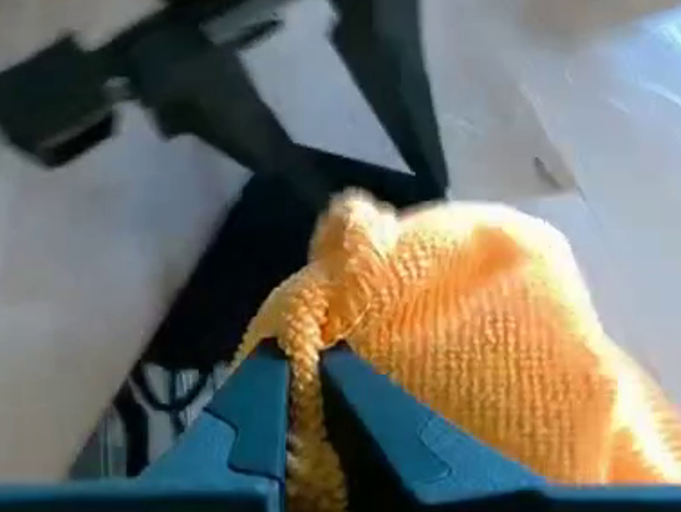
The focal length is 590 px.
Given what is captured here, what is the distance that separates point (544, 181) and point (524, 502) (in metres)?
0.216

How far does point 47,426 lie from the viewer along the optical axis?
16.6 centimetres

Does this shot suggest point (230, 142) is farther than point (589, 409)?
Yes

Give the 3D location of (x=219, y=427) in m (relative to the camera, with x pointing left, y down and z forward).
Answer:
(0.015, 0.021, 0.069)

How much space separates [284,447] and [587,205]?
0.644 ft

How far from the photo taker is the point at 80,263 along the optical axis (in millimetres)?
203

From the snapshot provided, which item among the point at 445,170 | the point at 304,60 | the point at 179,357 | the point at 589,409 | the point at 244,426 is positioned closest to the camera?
the point at 244,426

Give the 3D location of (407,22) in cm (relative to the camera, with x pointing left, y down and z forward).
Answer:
(-2.1, -7.8, 20.0)

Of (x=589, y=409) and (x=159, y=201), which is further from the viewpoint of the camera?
(x=159, y=201)

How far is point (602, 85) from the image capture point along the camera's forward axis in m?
0.275

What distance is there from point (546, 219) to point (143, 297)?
0.149 metres

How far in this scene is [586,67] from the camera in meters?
0.282

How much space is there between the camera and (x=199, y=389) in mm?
178

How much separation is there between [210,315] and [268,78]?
12.8 cm

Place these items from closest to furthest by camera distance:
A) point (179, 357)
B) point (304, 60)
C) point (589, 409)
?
point (589, 409)
point (179, 357)
point (304, 60)

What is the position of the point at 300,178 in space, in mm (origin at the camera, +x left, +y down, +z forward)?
(15, -27, 205)

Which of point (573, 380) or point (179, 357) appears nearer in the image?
point (573, 380)

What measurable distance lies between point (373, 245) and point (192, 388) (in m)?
0.097

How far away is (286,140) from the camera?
0.199m

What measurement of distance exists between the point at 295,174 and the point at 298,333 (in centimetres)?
11.2

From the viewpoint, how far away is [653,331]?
20.2 centimetres

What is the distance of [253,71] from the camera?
27.3 centimetres

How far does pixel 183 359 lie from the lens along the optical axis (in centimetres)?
18.4
